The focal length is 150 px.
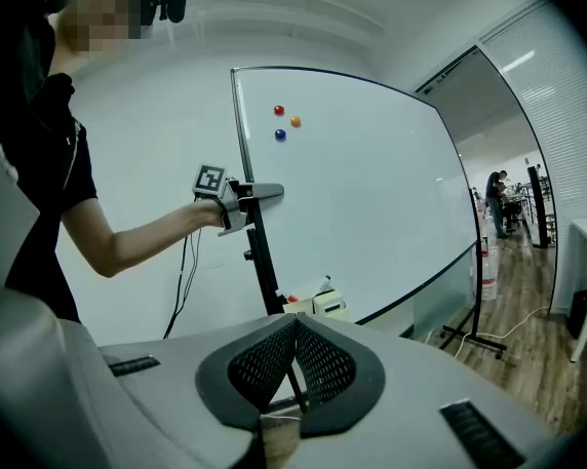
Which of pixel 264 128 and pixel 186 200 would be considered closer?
pixel 264 128

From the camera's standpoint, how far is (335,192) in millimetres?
353

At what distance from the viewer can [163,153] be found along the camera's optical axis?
652 millimetres

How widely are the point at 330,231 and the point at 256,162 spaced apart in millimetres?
227

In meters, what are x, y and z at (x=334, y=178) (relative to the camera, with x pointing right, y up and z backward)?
(0.098, 0.137, -0.355)

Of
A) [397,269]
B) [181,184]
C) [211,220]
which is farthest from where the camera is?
[181,184]

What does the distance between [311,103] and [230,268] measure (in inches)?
29.02

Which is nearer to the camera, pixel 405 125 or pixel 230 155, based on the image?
pixel 405 125

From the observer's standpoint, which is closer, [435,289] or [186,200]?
[186,200]

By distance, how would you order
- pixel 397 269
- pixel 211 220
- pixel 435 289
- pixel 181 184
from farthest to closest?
pixel 435 289, pixel 181 184, pixel 397 269, pixel 211 220

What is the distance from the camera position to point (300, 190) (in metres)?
0.335

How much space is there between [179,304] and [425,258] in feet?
3.535

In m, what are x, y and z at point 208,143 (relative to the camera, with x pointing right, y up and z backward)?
(-0.468, 0.503, -0.723)

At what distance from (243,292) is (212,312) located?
7.52 inches

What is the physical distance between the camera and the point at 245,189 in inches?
12.10

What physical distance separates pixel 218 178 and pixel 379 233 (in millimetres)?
399

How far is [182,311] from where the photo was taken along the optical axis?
25.40 inches

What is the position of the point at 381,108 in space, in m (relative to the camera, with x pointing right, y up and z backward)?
(0.319, 0.463, -0.426)

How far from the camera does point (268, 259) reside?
313 millimetres

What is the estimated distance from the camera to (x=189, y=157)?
0.693 meters

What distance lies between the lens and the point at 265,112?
328 millimetres

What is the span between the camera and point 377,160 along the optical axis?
391 millimetres

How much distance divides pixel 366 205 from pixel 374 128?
27.2 cm
